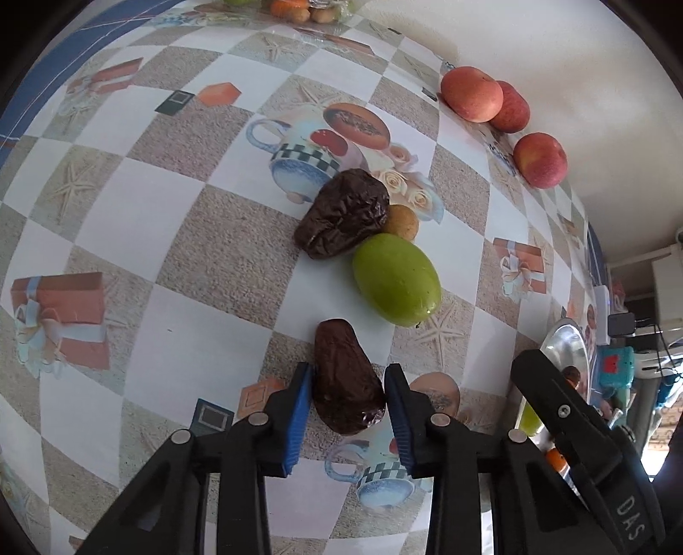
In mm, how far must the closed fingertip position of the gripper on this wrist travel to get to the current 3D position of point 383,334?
33

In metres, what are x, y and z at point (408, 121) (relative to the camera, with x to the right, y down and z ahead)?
(0.053, -0.151, 0.180)

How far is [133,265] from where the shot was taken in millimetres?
101

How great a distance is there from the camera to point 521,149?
23.6 cm

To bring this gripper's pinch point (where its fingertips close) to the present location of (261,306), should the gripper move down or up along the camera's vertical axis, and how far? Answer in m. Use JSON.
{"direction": "up", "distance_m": 0.032}

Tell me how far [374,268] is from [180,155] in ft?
0.436

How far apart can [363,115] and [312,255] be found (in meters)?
0.129

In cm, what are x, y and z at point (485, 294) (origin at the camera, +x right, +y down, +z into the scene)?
(11.1, -0.4, 18.9)

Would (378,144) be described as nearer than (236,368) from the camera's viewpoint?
No

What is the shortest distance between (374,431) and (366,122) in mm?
213

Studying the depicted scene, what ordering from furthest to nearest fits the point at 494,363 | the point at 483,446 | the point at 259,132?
the point at 494,363 > the point at 259,132 > the point at 483,446

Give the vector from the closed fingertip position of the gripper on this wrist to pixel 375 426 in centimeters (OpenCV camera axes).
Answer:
(1.7, 3.9, 0.9)

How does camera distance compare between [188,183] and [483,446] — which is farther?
[188,183]

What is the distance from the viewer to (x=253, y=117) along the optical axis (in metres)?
0.132

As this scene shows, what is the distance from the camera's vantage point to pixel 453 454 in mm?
60

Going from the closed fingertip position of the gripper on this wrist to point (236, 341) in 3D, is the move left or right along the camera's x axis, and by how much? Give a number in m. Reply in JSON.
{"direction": "left", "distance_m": 0.053}

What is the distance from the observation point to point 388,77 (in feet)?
0.608

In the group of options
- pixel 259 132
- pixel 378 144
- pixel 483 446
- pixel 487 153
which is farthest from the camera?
pixel 487 153

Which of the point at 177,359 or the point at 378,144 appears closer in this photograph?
the point at 177,359

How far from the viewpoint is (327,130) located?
152 millimetres

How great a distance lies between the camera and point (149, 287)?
10.4 centimetres

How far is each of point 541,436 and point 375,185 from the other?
321 mm

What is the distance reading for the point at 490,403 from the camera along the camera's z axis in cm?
18.1

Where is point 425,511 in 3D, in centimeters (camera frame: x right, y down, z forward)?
(6.1, 16.1, 14.5)

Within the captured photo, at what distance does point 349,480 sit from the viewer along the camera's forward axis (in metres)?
0.128

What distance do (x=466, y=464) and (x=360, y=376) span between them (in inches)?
2.52

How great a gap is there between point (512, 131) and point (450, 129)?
0.152 metres
